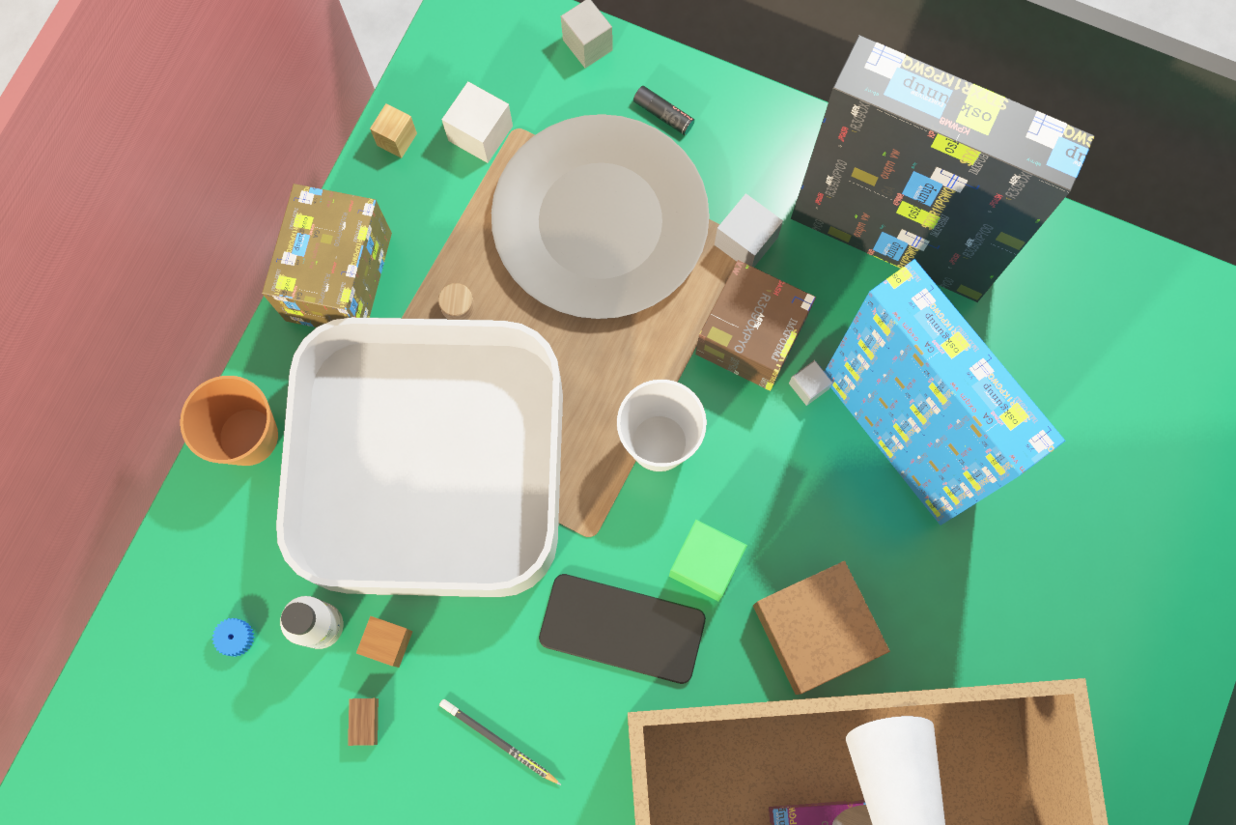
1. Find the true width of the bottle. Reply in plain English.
In reality, the bottle is 0.05 m wide.
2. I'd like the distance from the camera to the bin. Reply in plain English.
The camera is separated from the bin by 1.34 m.
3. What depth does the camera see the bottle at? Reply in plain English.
The bottle sits 1.21 m from the camera.
